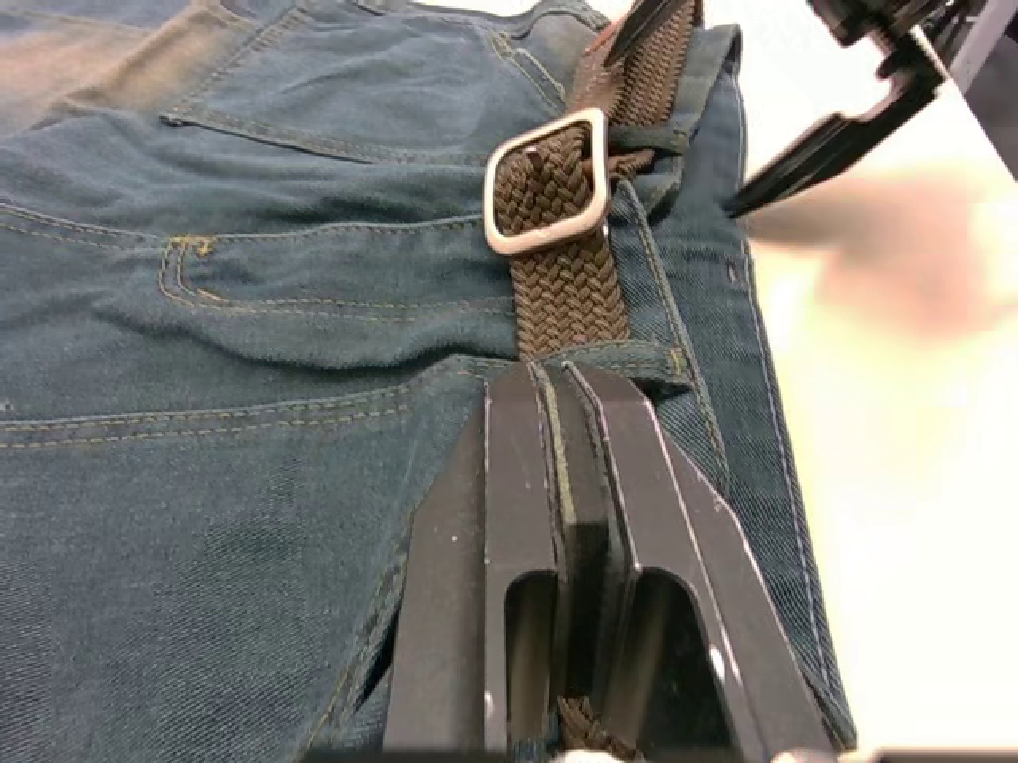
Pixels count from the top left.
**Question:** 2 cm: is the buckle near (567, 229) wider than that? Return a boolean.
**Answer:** true

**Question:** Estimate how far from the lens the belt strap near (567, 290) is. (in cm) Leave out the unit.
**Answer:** 19.9

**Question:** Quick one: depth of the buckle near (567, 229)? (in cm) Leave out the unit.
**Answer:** 20.1

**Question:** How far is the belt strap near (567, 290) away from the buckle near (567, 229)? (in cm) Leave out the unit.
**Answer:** 2.0

